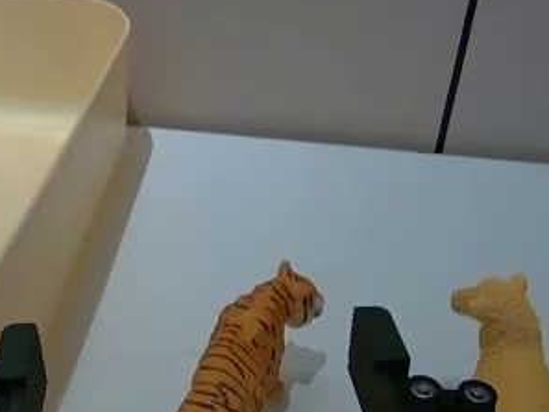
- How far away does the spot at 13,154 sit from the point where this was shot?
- 41.5 cm
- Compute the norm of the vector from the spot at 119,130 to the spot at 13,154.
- 7.6 cm
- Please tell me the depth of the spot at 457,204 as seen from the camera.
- 42.4 cm
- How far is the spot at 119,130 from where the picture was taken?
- 38.7 cm
